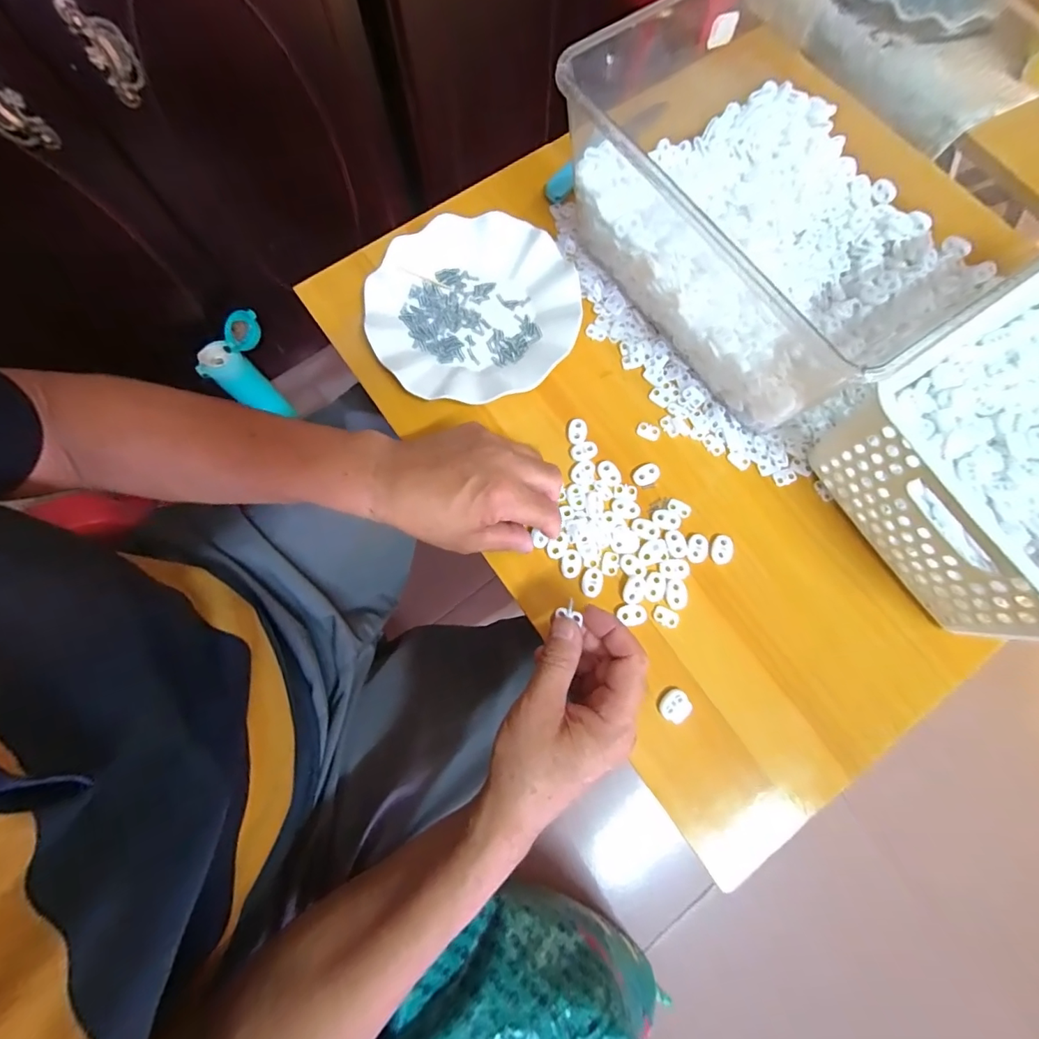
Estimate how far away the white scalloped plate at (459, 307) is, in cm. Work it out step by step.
Endpoints: (363, 307), (582, 307)
Actual span ≈ 19.4 cm
Span in the image = 582 - 363 = 219 px
Focal length ≈ 480 px
Distance from the camera = focal length · actual span / span in the image = 480 · 19.4 / 219 = 42.5 cm
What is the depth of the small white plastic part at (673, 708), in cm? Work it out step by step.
Endpoints: (663, 692), (688, 718)
Actual span ≈ 2.6 cm
Span in the image = √((688 - 663)² + (718 - 692)²) = 36 px
Distance from the camera = focal length · actual span / span in the image = 480 · 2.6 / 36 = 34.7 cm
